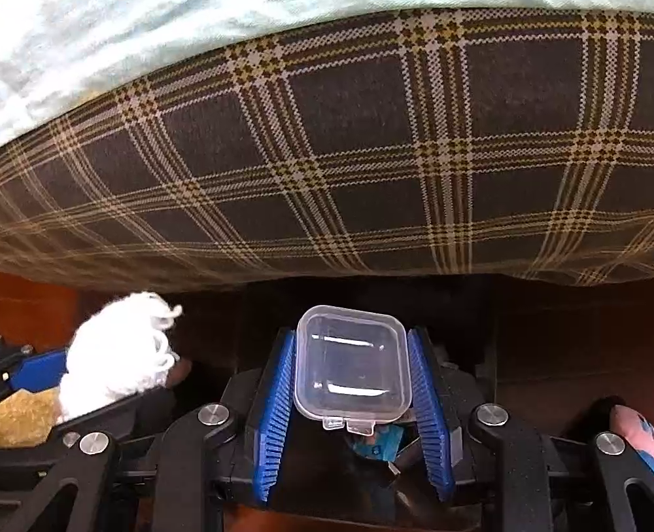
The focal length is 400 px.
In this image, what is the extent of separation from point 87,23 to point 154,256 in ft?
0.376

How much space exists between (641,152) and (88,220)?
202 mm

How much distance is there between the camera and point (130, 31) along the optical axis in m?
0.084

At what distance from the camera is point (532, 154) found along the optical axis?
8.9 centimetres

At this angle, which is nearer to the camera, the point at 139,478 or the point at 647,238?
the point at 139,478

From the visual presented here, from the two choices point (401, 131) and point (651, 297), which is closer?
point (401, 131)

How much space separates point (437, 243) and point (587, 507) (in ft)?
0.318

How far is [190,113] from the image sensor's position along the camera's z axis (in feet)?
0.319

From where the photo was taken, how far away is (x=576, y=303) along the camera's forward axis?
398 mm

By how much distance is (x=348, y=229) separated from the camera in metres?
0.131

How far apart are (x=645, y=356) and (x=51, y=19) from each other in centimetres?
56.3

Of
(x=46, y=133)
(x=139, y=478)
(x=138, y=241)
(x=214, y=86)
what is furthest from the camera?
(x=138, y=241)

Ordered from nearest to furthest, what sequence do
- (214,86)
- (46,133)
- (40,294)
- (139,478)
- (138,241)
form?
(139,478)
(214,86)
(46,133)
(138,241)
(40,294)

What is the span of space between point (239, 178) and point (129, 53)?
4.9 cm

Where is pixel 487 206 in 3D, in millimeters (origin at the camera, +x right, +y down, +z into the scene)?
(47, -17, 111)

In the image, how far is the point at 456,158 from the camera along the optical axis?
0.095 meters

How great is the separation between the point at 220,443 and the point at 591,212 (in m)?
0.121

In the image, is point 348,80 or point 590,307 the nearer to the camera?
point 348,80

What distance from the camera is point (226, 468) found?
68 millimetres

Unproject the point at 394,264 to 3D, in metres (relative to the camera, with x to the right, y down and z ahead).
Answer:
(0.025, -0.001, 0.152)

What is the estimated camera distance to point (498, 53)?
0.224 feet

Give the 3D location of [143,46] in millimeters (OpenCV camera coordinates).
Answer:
(-48, -55, 85)

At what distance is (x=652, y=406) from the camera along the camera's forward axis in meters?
0.334
